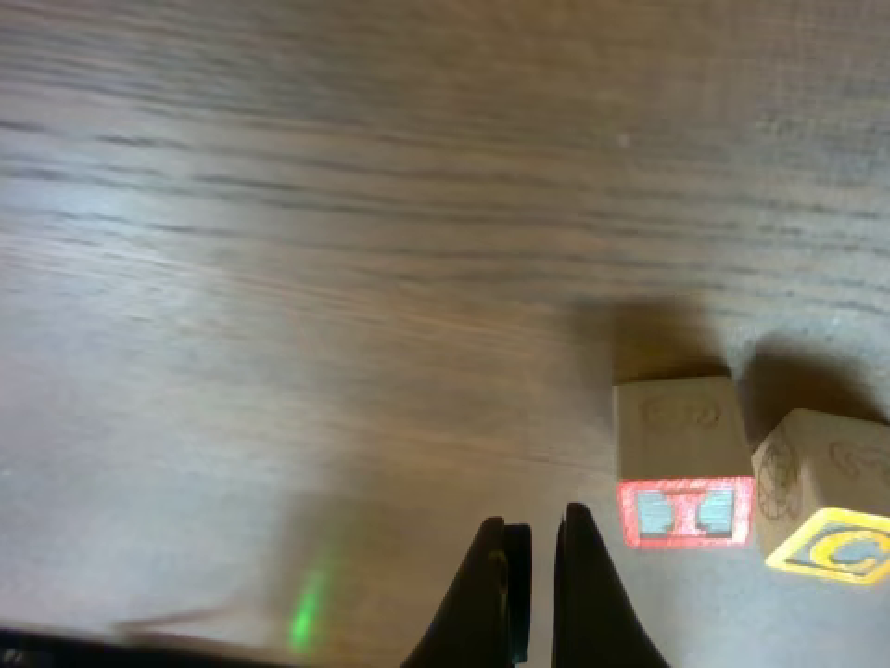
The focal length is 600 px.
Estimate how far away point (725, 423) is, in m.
0.138
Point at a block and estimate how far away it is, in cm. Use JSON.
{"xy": [846, 522], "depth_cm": 13.3}
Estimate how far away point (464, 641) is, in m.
0.062
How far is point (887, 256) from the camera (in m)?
0.122
